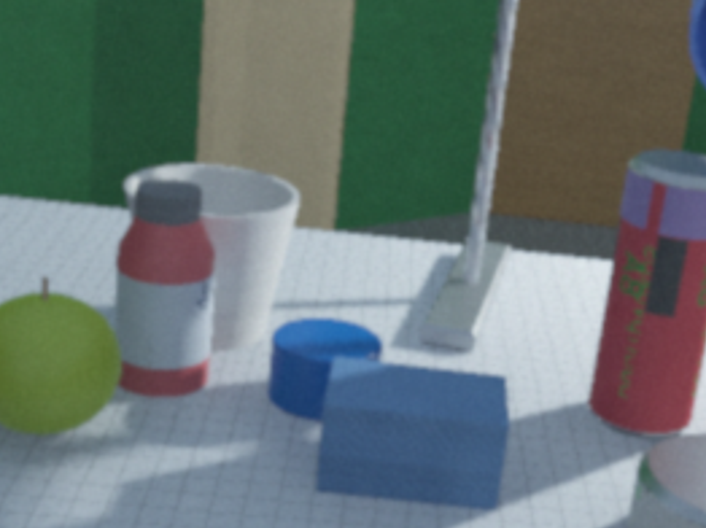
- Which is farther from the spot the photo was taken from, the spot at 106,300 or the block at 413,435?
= spot at 106,300
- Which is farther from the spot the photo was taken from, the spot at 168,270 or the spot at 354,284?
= spot at 354,284
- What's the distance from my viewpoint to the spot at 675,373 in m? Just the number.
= 0.623
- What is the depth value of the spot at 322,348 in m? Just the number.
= 0.627
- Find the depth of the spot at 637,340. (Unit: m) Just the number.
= 0.620
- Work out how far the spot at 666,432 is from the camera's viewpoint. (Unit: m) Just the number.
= 0.634
